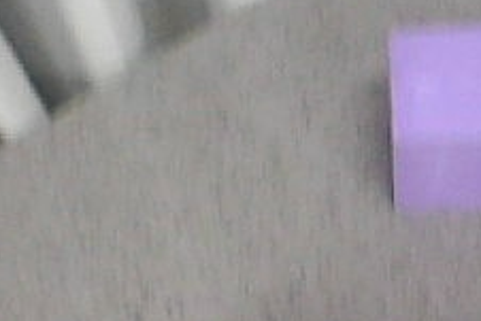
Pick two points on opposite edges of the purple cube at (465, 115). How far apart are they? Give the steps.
True size ≈ 8.0 cm
Edge pixels: (462, 24), (468, 207)
Apparent size = √((468 − 462)² + (207 − 24)²) = 183 px
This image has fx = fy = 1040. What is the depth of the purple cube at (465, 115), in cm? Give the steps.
Distance from the camera = focal length × true size / apparent size = 1040 × 8.0 / 183 = 45.5 cm
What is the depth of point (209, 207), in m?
0.487
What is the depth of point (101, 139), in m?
0.514
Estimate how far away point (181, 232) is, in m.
0.483
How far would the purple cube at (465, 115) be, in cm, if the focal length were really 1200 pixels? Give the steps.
Distance from the camera = focal length × true size / apparent size = 1200 × 8.0 / 183 = 52.5 cm
